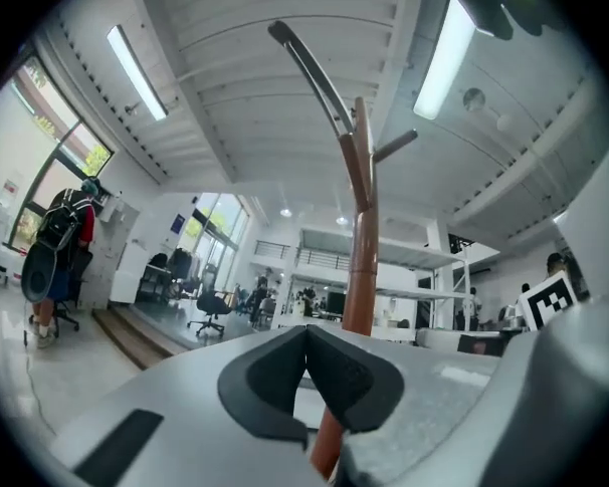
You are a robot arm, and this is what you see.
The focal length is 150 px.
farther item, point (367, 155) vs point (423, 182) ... Point (423, 182)
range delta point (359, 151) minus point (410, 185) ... -157.4 centimeters
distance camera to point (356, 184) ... 17.2 centimeters
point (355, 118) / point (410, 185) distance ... 212.8 centimeters
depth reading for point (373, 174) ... 21.3 centimeters
